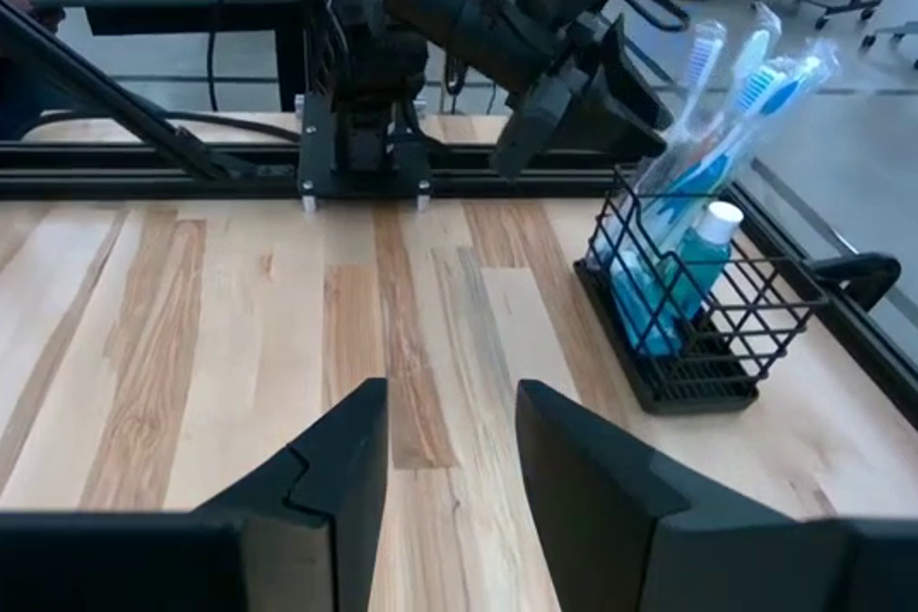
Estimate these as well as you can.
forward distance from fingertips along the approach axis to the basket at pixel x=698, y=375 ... 24.6 cm.
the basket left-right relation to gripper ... Right.
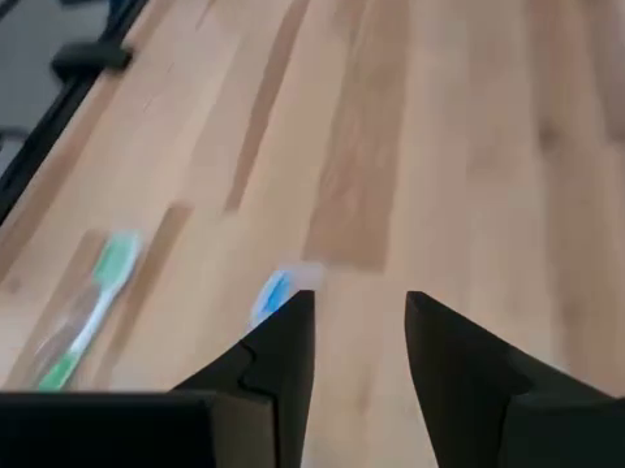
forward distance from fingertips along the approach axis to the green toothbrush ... 11.3 cm.
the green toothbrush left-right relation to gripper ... Left.
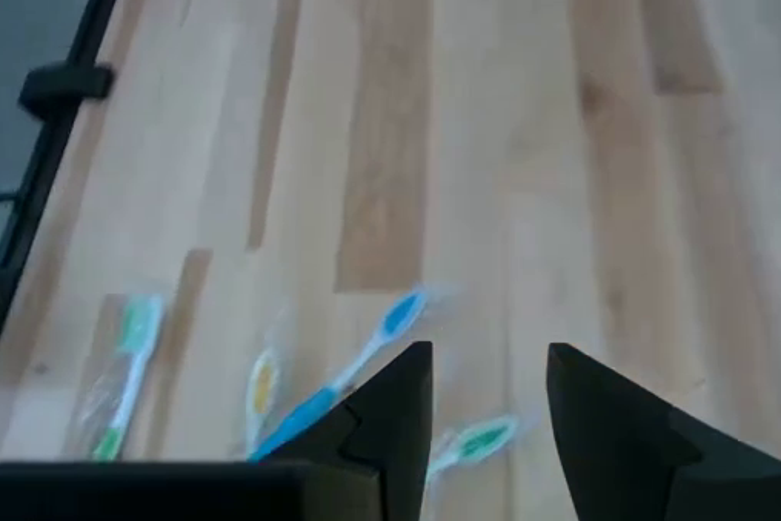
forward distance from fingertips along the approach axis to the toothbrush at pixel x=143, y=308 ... 13.3 cm.
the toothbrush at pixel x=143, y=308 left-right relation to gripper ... Left.
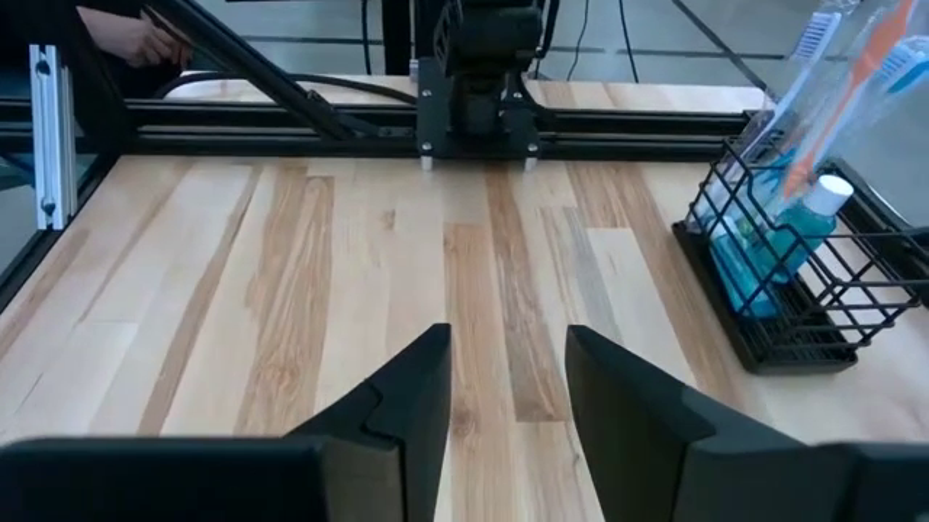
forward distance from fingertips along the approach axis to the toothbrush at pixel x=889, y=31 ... 21.5 cm.
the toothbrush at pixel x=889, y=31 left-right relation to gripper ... Right.
